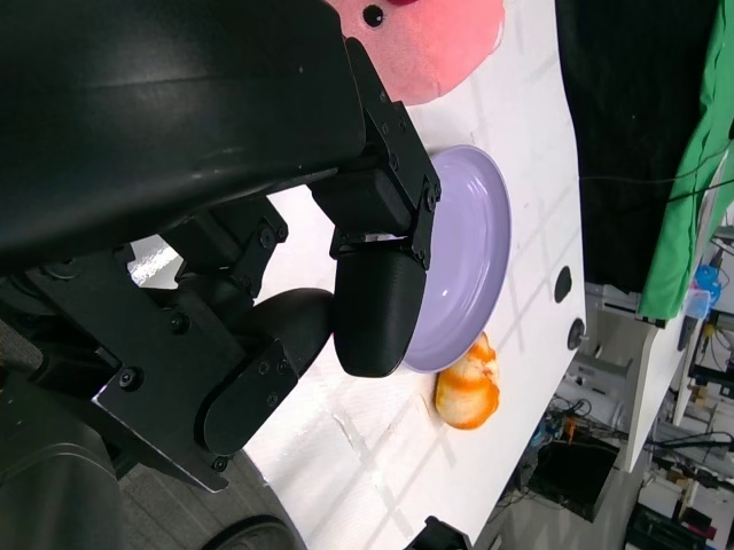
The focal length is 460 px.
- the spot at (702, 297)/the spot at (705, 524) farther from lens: The spot at (705, 524).
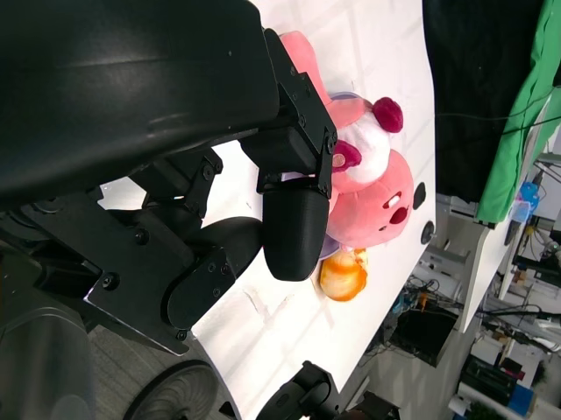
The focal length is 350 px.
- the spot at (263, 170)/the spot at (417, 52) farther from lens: The spot at (417, 52).
